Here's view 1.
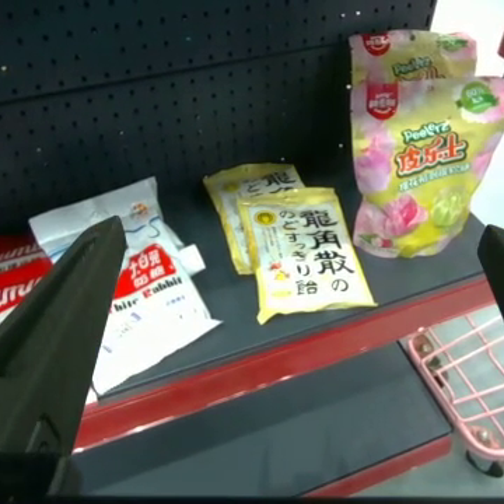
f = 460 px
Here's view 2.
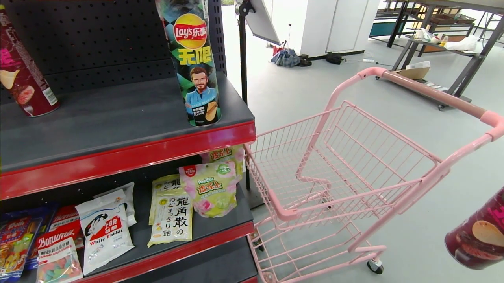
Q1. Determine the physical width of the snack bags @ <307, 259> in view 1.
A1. I'd estimate 0.121 m.

